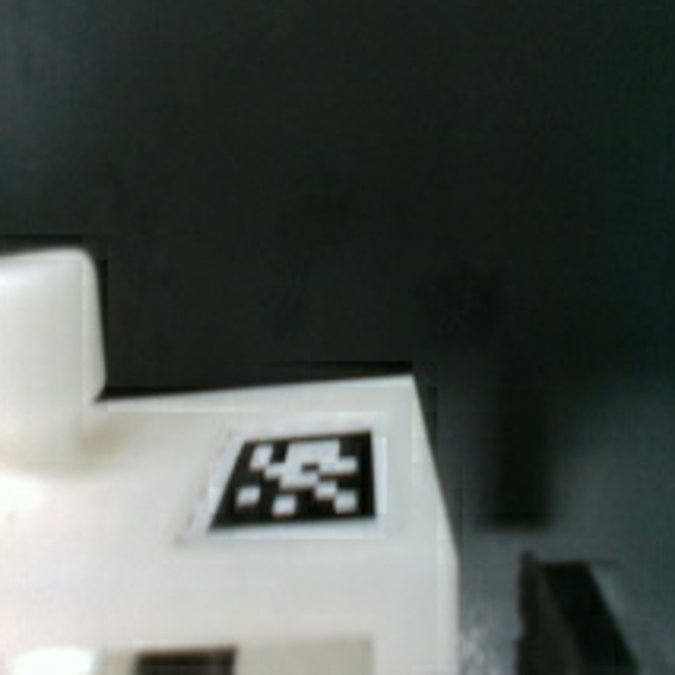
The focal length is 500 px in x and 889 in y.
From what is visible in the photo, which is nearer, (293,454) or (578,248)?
(293,454)

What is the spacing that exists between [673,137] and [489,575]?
2.25 inches

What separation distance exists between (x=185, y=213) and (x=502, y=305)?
0.06m

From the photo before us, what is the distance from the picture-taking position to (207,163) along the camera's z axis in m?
0.09

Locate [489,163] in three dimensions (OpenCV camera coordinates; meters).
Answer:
(0.028, -0.018, 0.091)

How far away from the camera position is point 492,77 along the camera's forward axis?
89 millimetres

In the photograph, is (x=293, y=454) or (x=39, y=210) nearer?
(x=293, y=454)

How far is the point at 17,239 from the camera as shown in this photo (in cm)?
9.7

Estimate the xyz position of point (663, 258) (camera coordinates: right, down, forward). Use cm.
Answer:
(6.0, -0.8, 9.2)

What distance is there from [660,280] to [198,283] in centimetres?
8.7

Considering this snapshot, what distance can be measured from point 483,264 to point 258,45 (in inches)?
1.86

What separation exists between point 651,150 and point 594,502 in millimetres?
39

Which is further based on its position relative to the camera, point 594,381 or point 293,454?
point 594,381

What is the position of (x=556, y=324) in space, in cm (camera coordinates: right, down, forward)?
(4.1, -0.1, 9.5)

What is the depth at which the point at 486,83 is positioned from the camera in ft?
0.29

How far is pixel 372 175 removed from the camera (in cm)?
9.2

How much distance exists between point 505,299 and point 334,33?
4.2 cm

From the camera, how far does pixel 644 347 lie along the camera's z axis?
95 mm

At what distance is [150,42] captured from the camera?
91 mm

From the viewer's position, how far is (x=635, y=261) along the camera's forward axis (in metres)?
0.09

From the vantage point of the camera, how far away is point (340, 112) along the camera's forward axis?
0.300ft
